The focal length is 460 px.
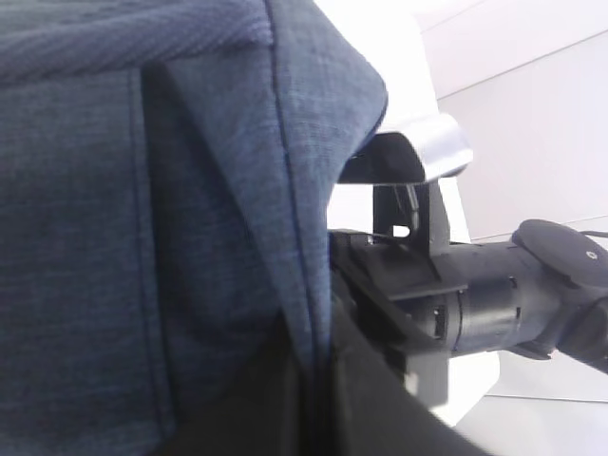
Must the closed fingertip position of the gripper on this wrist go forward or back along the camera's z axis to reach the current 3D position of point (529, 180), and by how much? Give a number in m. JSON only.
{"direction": "forward", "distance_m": 0.710}

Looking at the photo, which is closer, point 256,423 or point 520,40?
point 256,423

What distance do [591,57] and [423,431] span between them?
0.861 metres

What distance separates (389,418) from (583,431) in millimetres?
981

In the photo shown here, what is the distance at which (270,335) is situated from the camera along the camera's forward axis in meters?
0.099

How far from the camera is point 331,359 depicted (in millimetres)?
90

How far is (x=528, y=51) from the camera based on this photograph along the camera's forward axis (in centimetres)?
78.5

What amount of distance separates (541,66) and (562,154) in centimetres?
15.2

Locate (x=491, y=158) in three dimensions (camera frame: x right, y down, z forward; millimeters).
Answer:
(336, -102, 853)

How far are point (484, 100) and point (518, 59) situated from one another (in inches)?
3.25

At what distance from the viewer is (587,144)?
30.60 inches

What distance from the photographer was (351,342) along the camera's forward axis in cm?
9.4

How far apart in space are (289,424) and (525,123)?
2.825ft

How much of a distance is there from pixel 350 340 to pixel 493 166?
0.836m

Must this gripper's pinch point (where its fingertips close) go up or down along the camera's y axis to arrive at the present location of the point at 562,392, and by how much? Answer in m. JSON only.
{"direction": "down", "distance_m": 0.291}

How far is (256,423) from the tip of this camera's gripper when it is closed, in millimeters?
52

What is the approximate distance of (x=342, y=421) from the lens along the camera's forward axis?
7.0 centimetres

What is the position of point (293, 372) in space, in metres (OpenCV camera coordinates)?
(-0.002, 0.029, 0.085)

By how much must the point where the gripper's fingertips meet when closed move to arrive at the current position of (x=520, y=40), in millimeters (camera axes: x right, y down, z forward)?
(350, -320, 657)

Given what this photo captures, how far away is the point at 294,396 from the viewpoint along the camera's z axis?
7.8cm

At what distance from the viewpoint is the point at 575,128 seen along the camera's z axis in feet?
2.564

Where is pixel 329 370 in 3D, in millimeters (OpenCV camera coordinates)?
(4, 30, 91)

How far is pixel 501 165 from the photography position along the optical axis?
0.847 meters

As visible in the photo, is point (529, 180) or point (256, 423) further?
point (529, 180)
